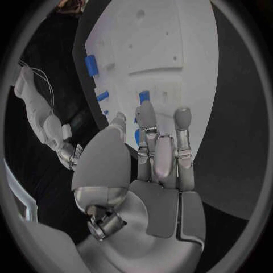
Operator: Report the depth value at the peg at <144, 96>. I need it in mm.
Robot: about 126 mm
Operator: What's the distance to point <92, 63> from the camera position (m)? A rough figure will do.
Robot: about 0.18 m
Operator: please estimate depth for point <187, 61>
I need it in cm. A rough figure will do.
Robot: about 7 cm
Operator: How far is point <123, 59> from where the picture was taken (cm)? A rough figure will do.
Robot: about 13 cm
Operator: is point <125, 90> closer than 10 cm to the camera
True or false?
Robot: false
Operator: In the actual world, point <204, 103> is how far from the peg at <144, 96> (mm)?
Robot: about 96 mm
